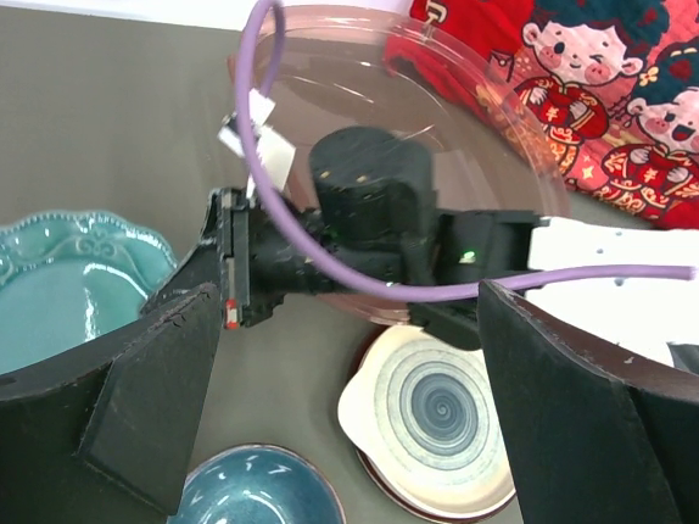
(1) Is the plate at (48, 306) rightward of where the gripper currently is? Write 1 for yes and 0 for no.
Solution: 0
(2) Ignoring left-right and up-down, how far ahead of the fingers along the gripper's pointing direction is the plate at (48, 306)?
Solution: 114 millimetres
